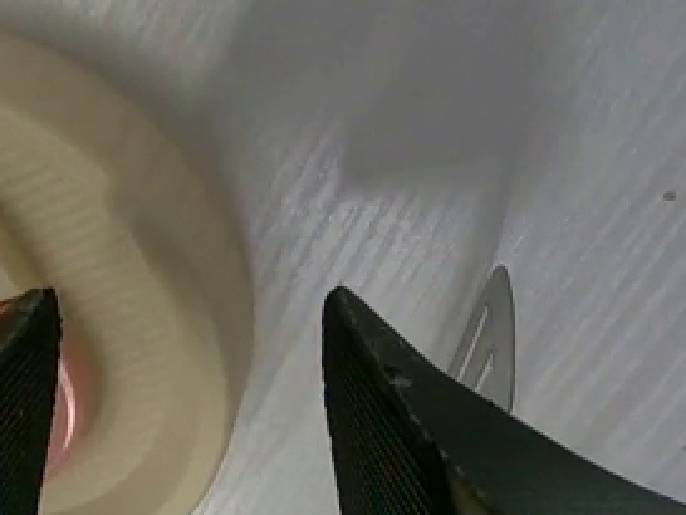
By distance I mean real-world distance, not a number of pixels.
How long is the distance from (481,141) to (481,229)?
16 millimetres

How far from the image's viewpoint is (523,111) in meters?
0.157

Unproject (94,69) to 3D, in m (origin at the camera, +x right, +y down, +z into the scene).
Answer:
(-0.041, -0.031, 0.157)

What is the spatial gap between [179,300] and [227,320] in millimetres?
11

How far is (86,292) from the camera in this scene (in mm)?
166

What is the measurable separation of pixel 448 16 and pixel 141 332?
7.4 centimetres

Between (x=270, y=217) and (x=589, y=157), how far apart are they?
53 mm

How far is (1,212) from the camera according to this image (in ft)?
0.522

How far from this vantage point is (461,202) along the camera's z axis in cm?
16.6

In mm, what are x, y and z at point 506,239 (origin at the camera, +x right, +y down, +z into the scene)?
(27, -3, 169)

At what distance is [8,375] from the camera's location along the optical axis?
4.33 inches

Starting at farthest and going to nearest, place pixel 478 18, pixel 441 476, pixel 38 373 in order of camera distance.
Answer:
1. pixel 478 18
2. pixel 38 373
3. pixel 441 476

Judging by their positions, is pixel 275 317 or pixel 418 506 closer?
pixel 418 506

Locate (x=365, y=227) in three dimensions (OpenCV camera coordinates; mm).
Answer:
(4, -5, 170)

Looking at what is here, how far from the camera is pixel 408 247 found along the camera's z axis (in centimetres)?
17.1

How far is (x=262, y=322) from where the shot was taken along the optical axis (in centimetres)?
18.2

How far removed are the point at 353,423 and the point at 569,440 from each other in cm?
7.8

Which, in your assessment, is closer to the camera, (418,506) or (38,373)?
(418,506)

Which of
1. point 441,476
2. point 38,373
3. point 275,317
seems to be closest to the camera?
point 441,476

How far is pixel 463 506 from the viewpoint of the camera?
0.256ft

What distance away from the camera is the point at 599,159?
0.527 feet

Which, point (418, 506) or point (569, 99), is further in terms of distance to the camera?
point (569, 99)

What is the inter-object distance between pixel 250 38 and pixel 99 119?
2.7 cm
